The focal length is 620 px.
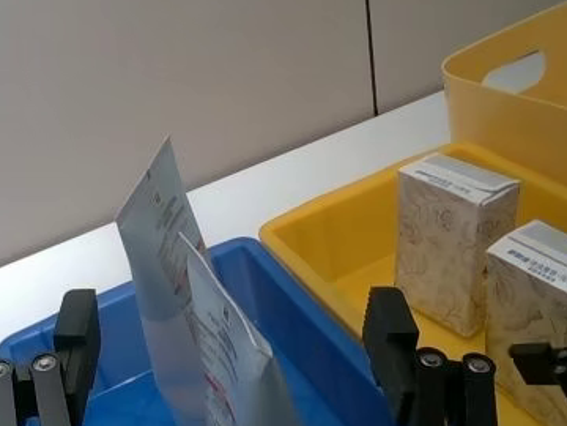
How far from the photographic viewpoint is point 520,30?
52.7cm

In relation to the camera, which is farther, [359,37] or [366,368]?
[359,37]

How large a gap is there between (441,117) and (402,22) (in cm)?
10.7

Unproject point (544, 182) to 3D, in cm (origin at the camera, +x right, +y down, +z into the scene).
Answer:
(16.4, -1.9, 41.5)

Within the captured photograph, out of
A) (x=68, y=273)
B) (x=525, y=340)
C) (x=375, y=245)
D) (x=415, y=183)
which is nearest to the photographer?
(x=525, y=340)

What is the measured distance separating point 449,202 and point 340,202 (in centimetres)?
8.8

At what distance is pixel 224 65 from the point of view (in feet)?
1.89

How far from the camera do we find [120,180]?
567 mm

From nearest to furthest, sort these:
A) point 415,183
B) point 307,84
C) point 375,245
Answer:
point 415,183, point 375,245, point 307,84

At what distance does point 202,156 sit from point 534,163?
0.996 ft

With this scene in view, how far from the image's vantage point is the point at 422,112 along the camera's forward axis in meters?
0.70

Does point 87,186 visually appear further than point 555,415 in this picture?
Yes

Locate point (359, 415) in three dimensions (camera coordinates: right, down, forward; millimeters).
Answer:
(38, 102, 314)

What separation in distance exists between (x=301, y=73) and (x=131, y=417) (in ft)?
1.26

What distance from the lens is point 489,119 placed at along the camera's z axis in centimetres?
44.3

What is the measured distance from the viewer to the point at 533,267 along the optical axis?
0.987ft

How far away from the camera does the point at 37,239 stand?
0.54 metres

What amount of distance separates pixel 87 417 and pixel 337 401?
0.16 m

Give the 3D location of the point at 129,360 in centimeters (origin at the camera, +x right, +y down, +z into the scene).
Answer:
(-9.8, 9.4, 38.6)

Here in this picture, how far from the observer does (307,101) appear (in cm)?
64.5

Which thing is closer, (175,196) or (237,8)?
(175,196)

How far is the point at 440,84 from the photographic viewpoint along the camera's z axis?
73.2cm

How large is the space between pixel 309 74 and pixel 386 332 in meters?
0.50
